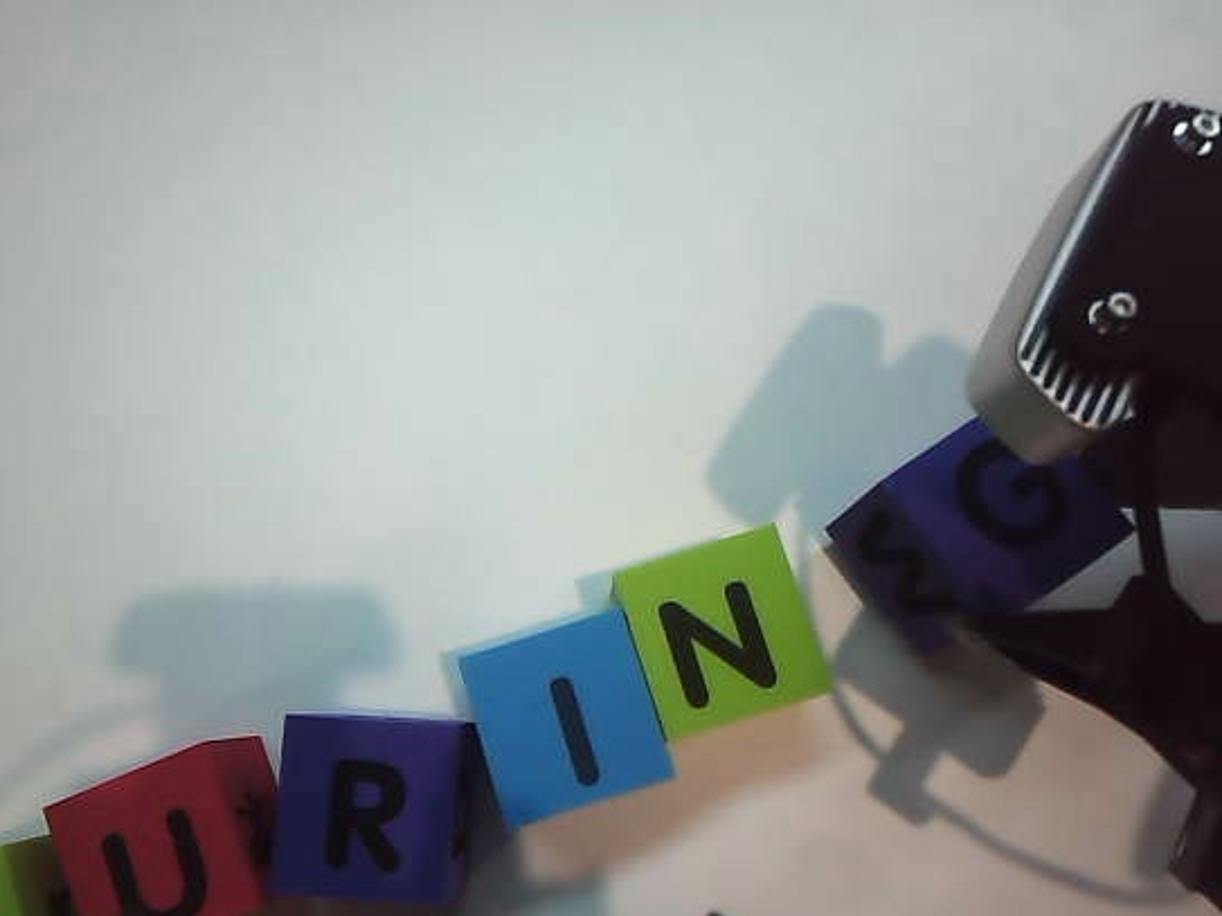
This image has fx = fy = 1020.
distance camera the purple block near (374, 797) ~28.9 centimetres
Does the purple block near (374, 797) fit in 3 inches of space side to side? yes
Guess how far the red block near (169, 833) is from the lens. ~26.7 centimetres
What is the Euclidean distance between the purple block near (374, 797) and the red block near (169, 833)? ~5.5 centimetres
